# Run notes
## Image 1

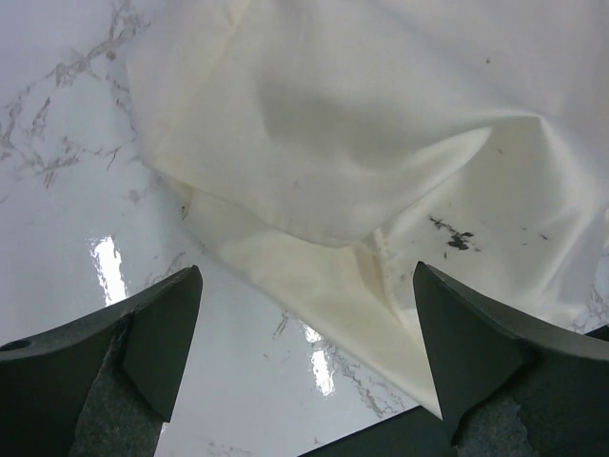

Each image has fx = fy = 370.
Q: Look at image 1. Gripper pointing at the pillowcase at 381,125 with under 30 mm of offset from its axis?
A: nope
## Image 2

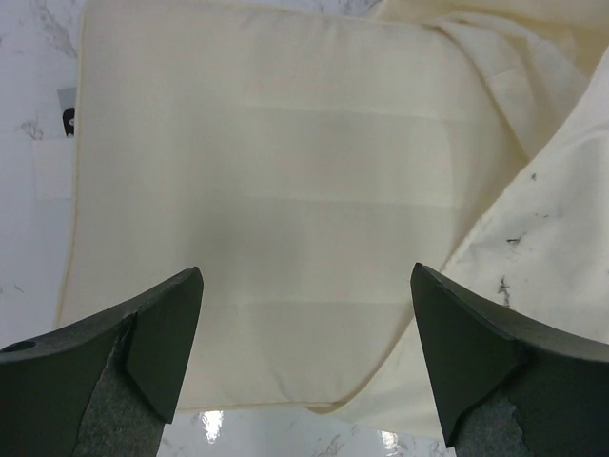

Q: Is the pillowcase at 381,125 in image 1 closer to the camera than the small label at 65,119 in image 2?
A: yep
